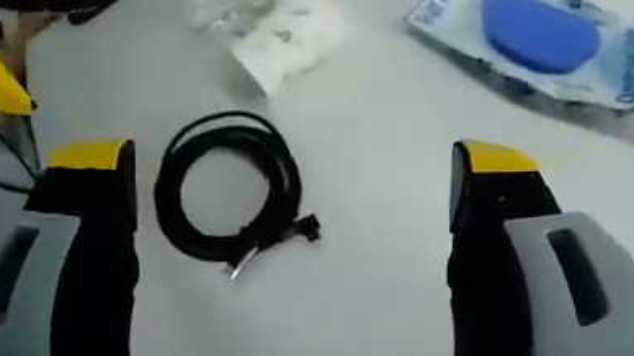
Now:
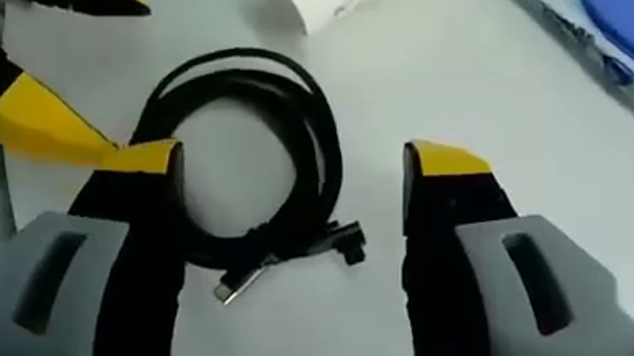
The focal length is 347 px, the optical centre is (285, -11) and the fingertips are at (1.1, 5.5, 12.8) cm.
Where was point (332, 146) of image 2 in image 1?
[291, 165]
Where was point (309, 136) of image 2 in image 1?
[277, 163]
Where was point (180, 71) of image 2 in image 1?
[182, 133]
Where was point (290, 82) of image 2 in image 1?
[257, 130]
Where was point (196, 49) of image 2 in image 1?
[191, 117]
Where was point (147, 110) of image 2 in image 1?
[164, 162]
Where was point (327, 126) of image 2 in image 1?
[284, 154]
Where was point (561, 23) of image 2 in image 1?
[465, 58]
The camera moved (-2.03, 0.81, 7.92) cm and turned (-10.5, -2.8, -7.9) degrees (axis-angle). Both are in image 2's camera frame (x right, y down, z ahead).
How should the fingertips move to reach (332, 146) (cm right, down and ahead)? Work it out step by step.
Match in image 1: (291, 165)
Lens distortion: too large to triangulate
Depth ≈ 13.3 cm
Right of the camera ≈ 2.0 cm
Down from the camera ≈ 6.6 cm
Offset = (right, down, depth) - fingertips = (2.0, 6.6, 13.3) - (1.1, 5.5, 12.8) = (0.9, 1.1, 0.5) cm
Between the fingers? maybe
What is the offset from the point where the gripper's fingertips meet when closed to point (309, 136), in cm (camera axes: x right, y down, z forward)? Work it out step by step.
Match in image 1: (277, 163)
Lens distortion: too large to triangulate
Depth ≈ 14.5 cm
Right of the camera ≈ 1.1 cm
Down from the camera ≈ 6.6 cm
Offset = (right, down, depth) - fingertips = (1.1, 6.6, 14.5) - (1.1, 5.5, 12.8) = (0.0, 1.1, 1.7) cm
Between the fingers? no
